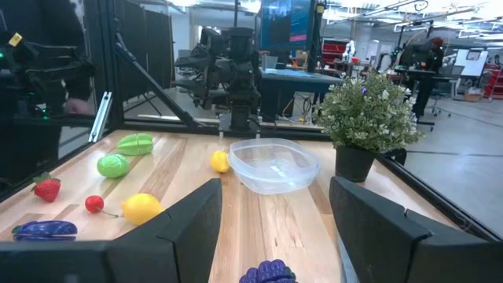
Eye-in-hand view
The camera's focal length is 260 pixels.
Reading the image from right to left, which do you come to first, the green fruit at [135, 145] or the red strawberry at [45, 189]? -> the green fruit
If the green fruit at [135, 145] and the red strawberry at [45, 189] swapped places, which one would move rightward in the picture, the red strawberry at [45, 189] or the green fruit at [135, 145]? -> the red strawberry
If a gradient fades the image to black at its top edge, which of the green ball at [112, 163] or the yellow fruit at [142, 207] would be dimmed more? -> the green ball
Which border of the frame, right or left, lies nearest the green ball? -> left
